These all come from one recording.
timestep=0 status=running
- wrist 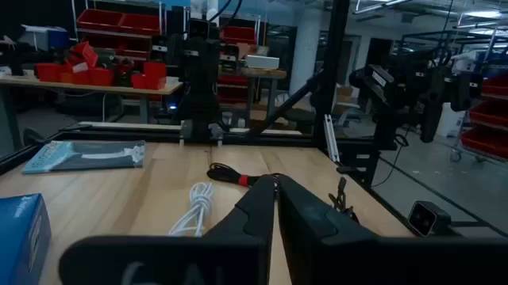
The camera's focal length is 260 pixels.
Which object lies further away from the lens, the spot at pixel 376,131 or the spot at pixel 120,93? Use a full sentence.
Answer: Between the spot at pixel 376,131 and the spot at pixel 120,93, the greater distance from the camera belongs to the spot at pixel 120,93.
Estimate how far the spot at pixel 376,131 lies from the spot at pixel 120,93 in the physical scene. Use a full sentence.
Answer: distance from the spot at pixel 120,93 to the spot at pixel 376,131 is roughly 1994 mm
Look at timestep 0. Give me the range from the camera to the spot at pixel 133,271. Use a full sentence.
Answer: From the lens, the spot at pixel 133,271 is about 35 mm away.
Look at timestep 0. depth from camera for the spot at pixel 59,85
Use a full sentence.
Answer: The range from the camera to the spot at pixel 59,85 is 2039 mm.
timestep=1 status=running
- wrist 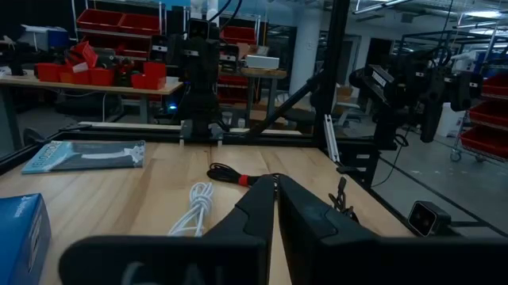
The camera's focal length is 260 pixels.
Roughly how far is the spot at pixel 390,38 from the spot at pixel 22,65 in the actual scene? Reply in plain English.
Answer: Straight-line distance, the spot at pixel 390,38 to the spot at pixel 22,65: 5271 mm.
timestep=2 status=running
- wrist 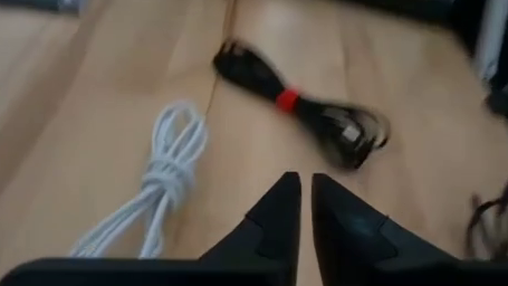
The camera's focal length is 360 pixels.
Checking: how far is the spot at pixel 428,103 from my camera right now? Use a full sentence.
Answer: The camera is separated from the spot at pixel 428,103 by 394 mm.
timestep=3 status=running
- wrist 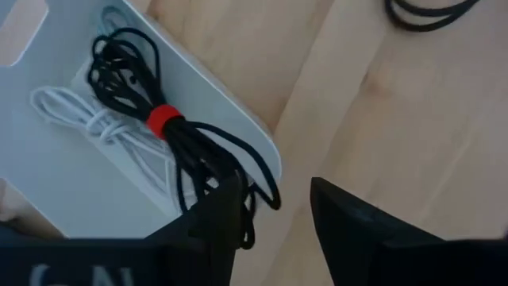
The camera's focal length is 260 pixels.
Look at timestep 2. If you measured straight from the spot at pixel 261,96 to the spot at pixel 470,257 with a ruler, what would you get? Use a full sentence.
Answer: From the spot at pixel 261,96 to the spot at pixel 470,257 it is 220 mm.
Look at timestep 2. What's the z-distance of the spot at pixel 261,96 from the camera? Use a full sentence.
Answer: The spot at pixel 261,96 sits 340 mm from the camera.
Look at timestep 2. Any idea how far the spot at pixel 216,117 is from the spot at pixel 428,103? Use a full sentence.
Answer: From the spot at pixel 216,117 to the spot at pixel 428,103 it is 243 mm.
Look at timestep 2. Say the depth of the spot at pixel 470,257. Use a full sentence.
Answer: Relative to the camera, the spot at pixel 470,257 sits at a depth of 270 mm.
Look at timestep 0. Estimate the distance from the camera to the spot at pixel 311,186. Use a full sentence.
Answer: Along the camera's viewing axis, the spot at pixel 311,186 is 555 mm out.
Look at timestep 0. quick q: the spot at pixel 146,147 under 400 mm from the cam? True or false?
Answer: False.
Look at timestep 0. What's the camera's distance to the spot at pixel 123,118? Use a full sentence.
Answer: From where the picture was taken, the spot at pixel 123,118 is about 3216 mm away.
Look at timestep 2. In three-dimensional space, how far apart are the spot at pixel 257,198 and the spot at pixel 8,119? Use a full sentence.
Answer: The estimated distance from the spot at pixel 8,119 to the spot at pixel 257,198 is 193 mm.
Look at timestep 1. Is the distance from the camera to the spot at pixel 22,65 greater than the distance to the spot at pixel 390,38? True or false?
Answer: False.
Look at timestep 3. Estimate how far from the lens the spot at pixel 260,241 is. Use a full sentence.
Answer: The distance from the camera to the spot at pixel 260,241 is 241 mm.
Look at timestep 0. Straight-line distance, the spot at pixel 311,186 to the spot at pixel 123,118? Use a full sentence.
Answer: The spot at pixel 311,186 and the spot at pixel 123,118 sit about 3233 mm from each other.
